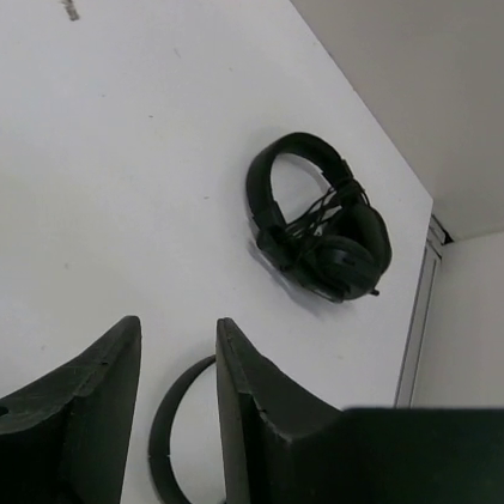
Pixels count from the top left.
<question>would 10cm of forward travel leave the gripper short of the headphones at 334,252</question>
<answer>yes</answer>
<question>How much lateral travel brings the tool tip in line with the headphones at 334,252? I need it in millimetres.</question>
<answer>140mm right</answer>
